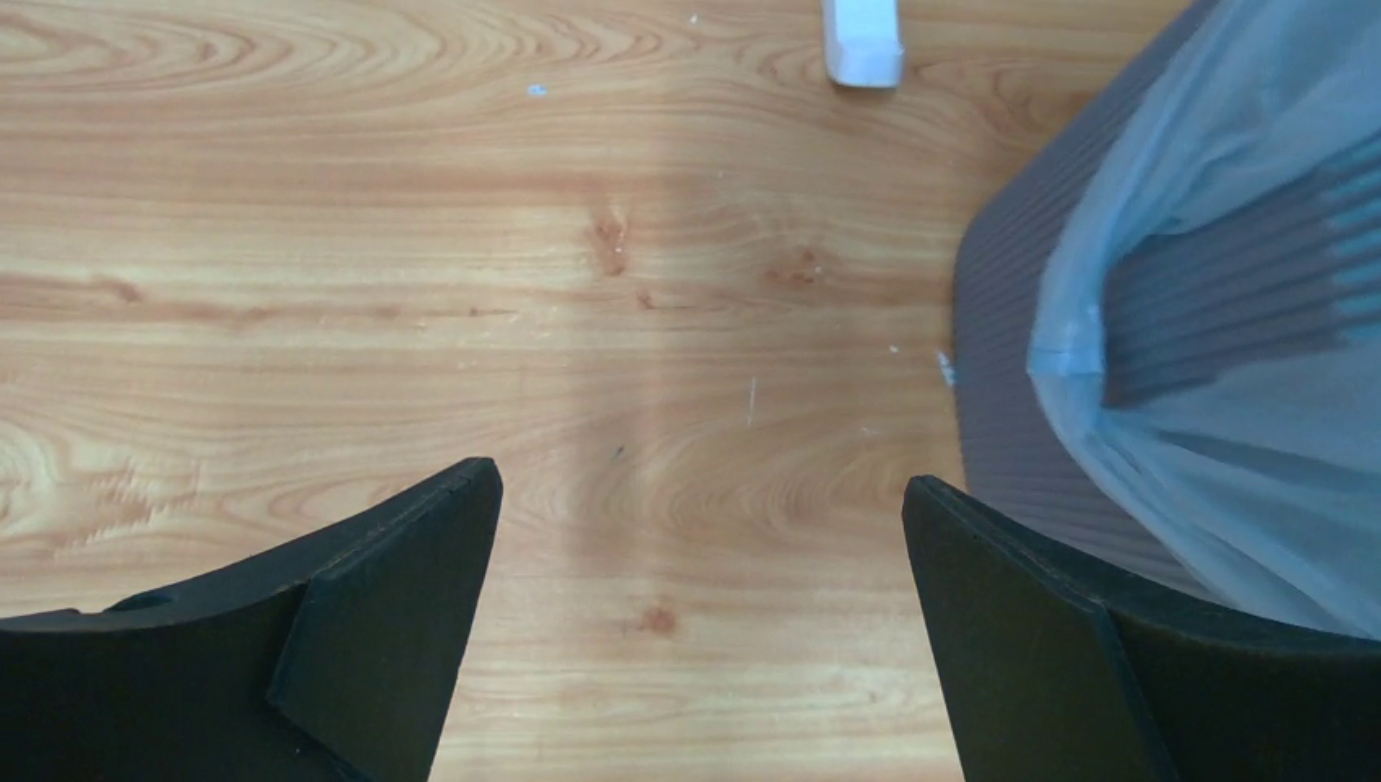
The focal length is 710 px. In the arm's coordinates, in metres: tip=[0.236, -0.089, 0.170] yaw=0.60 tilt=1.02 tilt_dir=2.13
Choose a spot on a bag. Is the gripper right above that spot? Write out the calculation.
Bag: at (1235, 460)
Spot straight below the gripper: (677, 492)
Gap right in the picture ≈ 0.116 m
Gap up in the picture ≈ 0.008 m
Picture right, in the arm's axes = (cos(yaw), sin(yaw)) = (cos(0.60), sin(0.60)) = (0.825, 0.565)
Picture up, in the arm's axes = (-sin(yaw), cos(yaw)) = (-0.565, 0.825)
Move = gap right * picture right + gap up * picture up = 0.116 * (0.825, 0.565) + 0.008 * (-0.565, 0.825) = (0.091, 0.072) m
Target = tip + move = (0.236, -0.089) + (0.091, 0.072) = (0.327, -0.017) m
Length of the move = sqrt(0.091^2 + 0.072^2) = 0.116 m
Lined up (within 0.02 m)? 0.116 >= 0.02, so no
